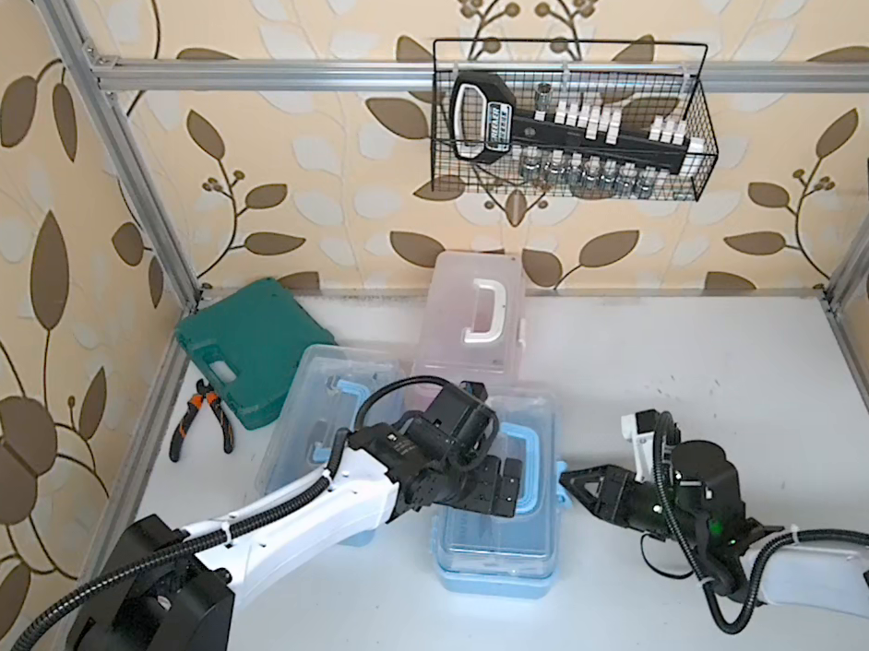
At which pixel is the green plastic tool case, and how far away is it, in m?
(252, 338), 1.092 m
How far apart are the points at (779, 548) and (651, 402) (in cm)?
48.3
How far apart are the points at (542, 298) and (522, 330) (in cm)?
18.4
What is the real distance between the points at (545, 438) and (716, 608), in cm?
29.9
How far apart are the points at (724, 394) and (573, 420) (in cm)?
24.7
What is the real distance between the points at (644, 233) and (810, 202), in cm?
26.6
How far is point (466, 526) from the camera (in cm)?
93.4
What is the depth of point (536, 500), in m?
0.837
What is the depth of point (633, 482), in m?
0.803
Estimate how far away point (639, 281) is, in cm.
124.6
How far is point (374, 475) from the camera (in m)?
0.581
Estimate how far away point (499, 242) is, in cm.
118.0
